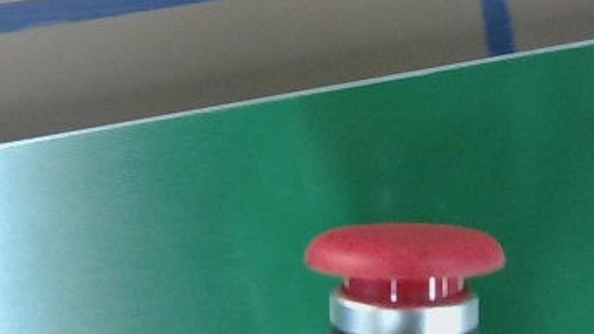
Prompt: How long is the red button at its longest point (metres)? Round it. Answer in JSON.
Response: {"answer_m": 0.04}

